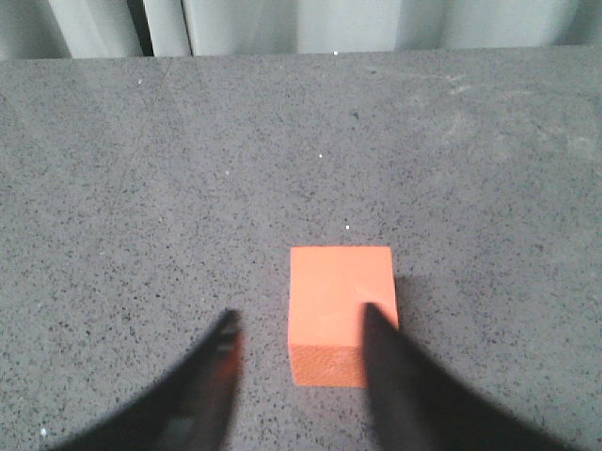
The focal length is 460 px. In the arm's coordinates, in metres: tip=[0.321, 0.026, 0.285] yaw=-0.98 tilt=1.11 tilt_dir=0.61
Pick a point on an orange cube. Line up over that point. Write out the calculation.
Orange cube: at (335, 279)
Spot straight below the gripper: below the picture
Error right in the picture: about 0.010 m
Error up in the picture: about 0.096 m
Picture right, in the arm's axes = (cos(yaw), sin(yaw)) = (cos(-0.98), sin(-0.98)) = (0.557, -0.830)
Picture up, in the arm's axes = (-sin(yaw), cos(yaw)) = (0.830, 0.557)
Move = error right * picture right + error up * picture up = 0.010 * (0.557, -0.830) + 0.096 * (0.830, 0.557) = (0.085, 0.045) m
New position = tip + move = (0.321, 0.026) + (0.085, 0.045) = (0.406, 0.071) m
Distance to move = sqrt(0.085^2 + 0.045^2) = 0.096 m
Lined up to begin with (within 0.02 m)? 0.096 >= 0.02, so no
